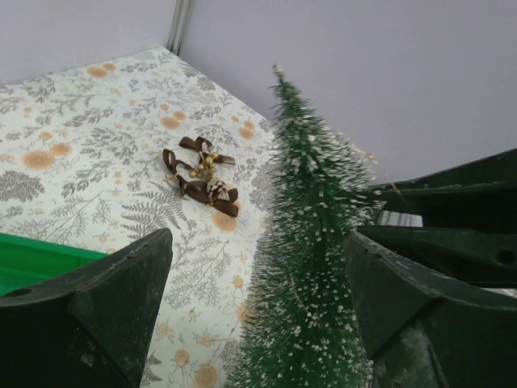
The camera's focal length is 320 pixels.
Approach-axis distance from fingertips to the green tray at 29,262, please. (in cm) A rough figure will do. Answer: About 10 cm, forward only.
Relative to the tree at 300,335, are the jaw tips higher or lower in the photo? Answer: In the photo, the jaw tips appear higher than the tree at 300,335.
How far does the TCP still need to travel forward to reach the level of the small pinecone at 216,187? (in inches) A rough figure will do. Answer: 12 in.
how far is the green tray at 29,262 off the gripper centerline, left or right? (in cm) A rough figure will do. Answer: Approximately 27 cm to the left.
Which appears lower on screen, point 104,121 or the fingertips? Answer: In the image, the fingertips appear lower than point 104,121.
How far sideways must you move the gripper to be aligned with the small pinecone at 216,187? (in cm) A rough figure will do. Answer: About 8 cm to the left, I think.
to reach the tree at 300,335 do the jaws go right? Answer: Yes.
